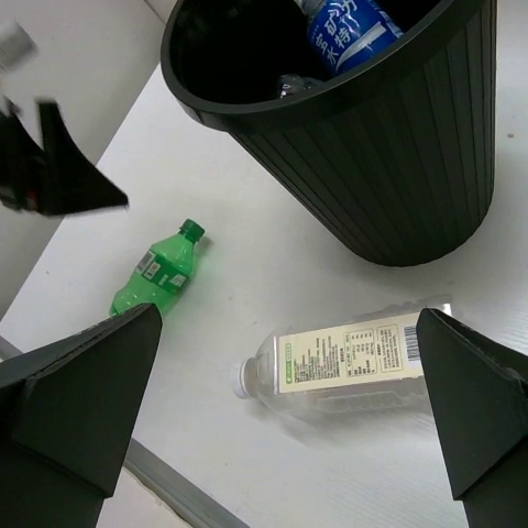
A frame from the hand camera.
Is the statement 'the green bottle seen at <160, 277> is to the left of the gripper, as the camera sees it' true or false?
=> true
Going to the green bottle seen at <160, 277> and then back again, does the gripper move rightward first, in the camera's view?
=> no
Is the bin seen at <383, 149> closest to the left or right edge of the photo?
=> right
